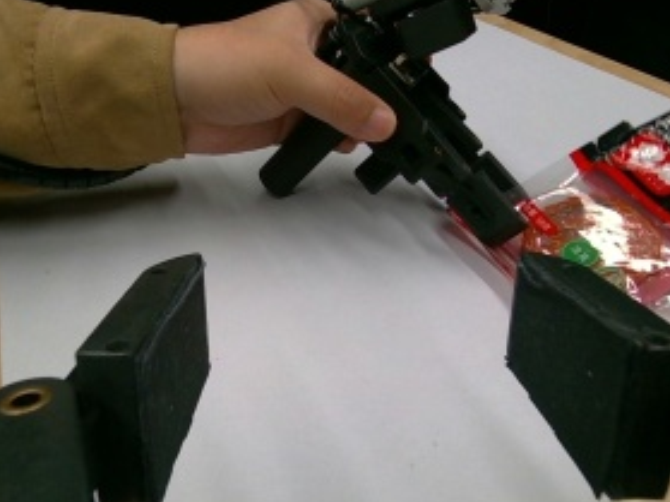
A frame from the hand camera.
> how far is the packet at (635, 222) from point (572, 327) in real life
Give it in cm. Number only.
21.9
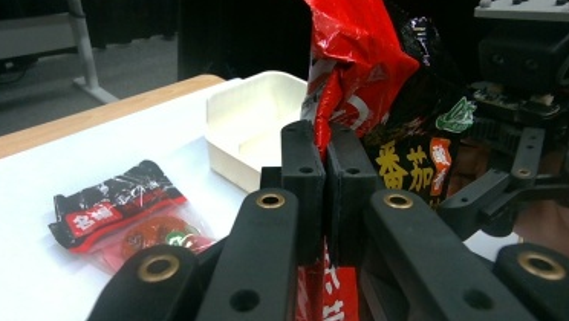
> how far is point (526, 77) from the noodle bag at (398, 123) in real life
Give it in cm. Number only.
10.3
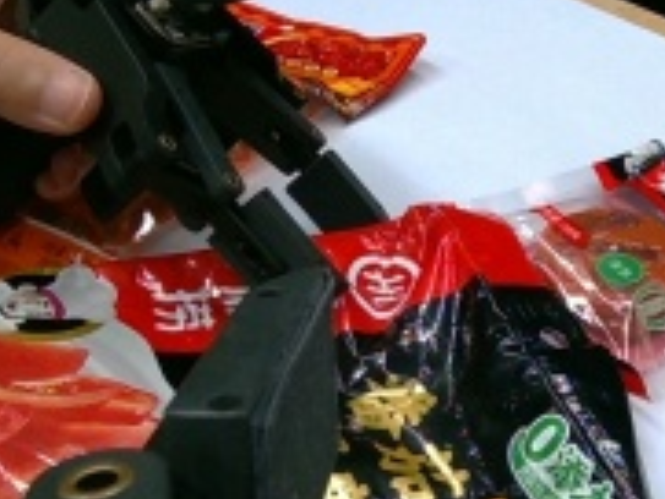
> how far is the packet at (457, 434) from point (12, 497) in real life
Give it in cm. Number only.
11.0
